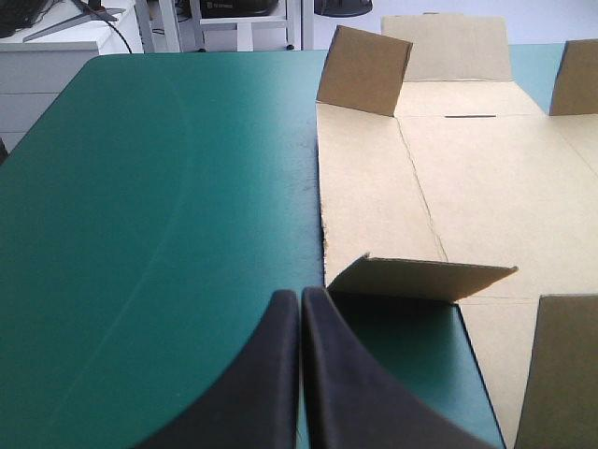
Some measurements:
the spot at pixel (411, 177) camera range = 453mm
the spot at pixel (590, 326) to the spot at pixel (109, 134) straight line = 477mm
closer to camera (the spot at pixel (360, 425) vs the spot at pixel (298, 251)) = the spot at pixel (360, 425)
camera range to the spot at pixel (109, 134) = 520mm
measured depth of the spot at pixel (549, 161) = 473mm
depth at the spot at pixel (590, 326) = 232mm
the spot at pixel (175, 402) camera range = 276mm
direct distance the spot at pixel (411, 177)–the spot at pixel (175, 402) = 294mm
